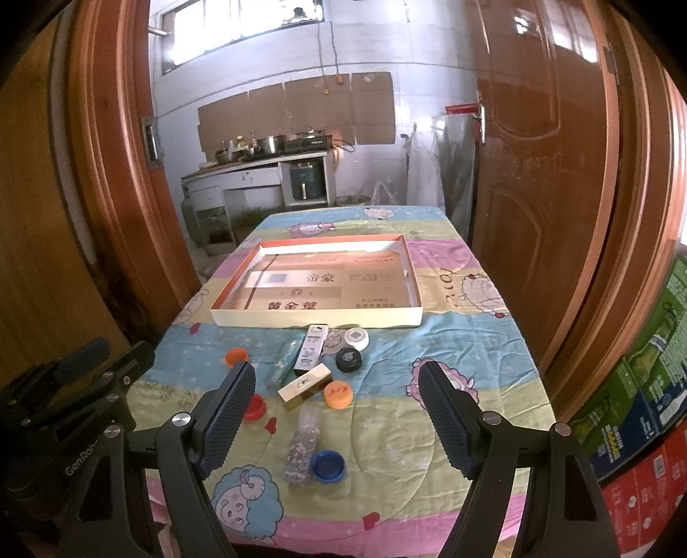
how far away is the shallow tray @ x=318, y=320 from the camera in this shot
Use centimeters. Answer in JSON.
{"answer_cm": 34.6}

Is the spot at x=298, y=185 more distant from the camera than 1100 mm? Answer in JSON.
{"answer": true}

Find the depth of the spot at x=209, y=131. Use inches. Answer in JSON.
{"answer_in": 76.7}

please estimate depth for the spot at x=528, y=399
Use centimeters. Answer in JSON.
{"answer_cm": 22.1}

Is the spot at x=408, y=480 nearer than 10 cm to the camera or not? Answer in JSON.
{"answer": false}

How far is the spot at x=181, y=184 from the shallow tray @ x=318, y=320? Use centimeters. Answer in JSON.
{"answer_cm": 277.6}

